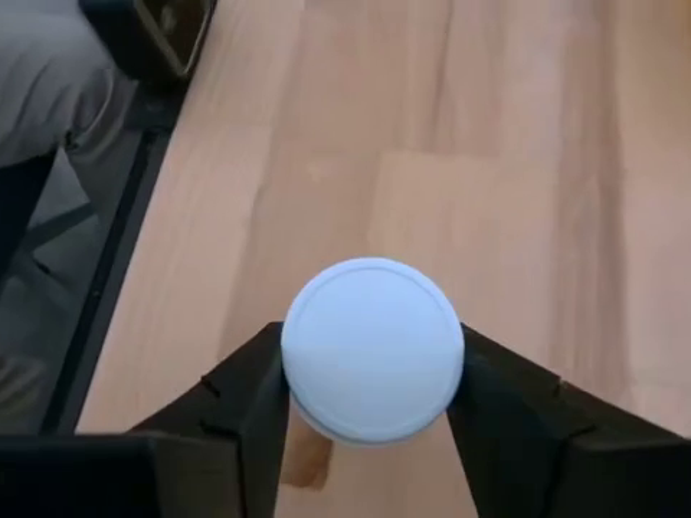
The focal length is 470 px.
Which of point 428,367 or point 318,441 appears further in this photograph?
point 318,441

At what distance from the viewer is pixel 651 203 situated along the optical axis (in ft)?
0.60

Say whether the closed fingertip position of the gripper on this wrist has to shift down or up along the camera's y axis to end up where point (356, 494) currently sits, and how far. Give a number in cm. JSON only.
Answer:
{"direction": "down", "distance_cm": 5.9}

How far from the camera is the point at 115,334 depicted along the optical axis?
17.7 centimetres

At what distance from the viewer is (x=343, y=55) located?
0.708 ft

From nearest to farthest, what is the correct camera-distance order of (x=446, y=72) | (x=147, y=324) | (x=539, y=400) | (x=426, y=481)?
(x=539, y=400)
(x=426, y=481)
(x=147, y=324)
(x=446, y=72)

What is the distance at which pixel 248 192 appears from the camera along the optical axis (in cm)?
19.4

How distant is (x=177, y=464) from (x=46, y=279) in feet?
3.22

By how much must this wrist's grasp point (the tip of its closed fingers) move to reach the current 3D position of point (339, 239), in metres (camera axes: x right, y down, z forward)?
(-0.007, -0.027, 0.076)

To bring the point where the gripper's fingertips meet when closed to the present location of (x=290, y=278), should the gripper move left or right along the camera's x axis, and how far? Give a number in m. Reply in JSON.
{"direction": "left", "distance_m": 0.026}

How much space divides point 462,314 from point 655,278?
70mm

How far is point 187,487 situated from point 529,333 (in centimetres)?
14.9

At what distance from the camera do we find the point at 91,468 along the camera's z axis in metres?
0.03

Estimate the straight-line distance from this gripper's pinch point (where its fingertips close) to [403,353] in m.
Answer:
0.02

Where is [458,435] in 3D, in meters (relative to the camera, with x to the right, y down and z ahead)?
(0.022, 0.035, 0.093)

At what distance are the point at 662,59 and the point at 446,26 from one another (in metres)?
0.09

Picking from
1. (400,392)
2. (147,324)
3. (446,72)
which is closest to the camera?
(400,392)

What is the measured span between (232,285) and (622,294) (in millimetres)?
144

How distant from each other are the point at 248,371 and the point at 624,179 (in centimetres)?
17.3

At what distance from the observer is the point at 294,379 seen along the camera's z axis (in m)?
0.10

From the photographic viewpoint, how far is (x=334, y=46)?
0.714ft

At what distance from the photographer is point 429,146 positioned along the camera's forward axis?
0.20 m

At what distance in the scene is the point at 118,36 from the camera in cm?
17.8

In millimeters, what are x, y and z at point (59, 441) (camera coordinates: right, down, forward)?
(-22, 14, 34)

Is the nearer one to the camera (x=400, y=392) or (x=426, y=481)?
(x=400, y=392)

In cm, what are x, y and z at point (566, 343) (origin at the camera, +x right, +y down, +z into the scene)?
(7.7, 3.0, 16.8)

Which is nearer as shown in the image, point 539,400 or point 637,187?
point 539,400
